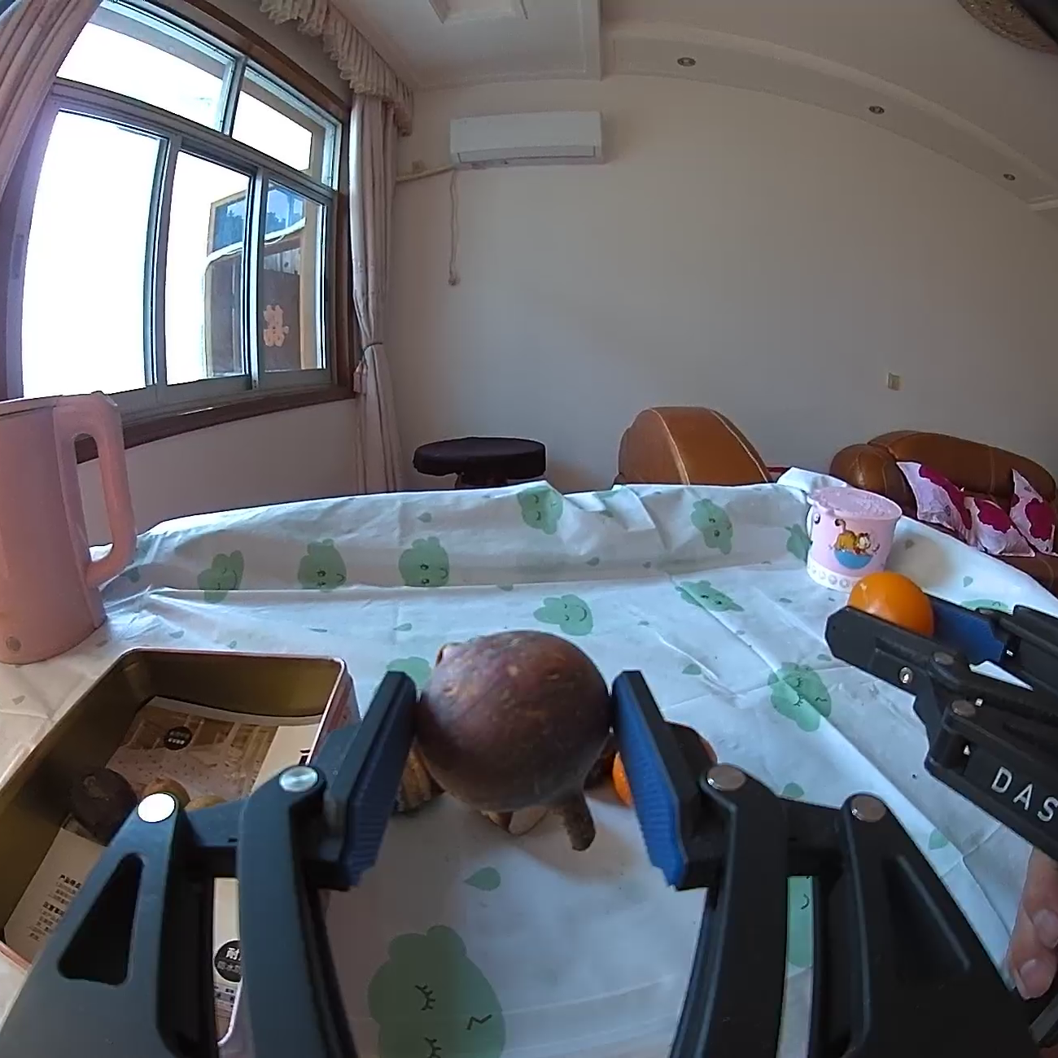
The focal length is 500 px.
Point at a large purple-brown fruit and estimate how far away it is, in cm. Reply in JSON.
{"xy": [515, 710], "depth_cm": 10.1}
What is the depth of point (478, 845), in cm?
18.0
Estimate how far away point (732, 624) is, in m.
0.347
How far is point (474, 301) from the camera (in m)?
2.303
